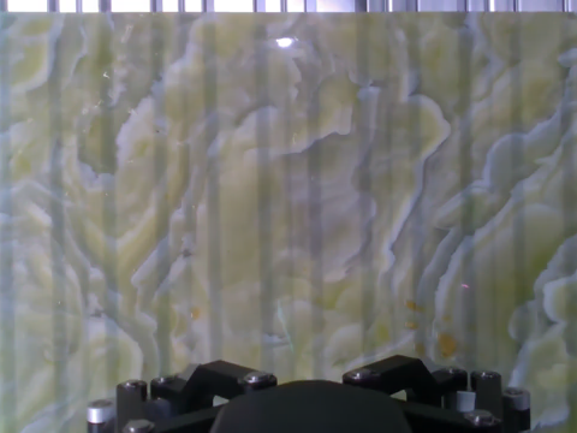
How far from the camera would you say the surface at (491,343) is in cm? 41.4 centimeters
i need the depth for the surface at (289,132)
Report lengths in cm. 41.8 centimeters
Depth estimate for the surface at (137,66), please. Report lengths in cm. 42.3 centimeters
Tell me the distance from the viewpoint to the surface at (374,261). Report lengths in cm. 41.7 centimeters
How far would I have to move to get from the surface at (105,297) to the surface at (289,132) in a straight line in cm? 18.8 centimeters
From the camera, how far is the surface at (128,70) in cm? 42.3 centimeters
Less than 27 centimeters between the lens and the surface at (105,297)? no
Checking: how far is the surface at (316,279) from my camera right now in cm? 41.9 centimeters
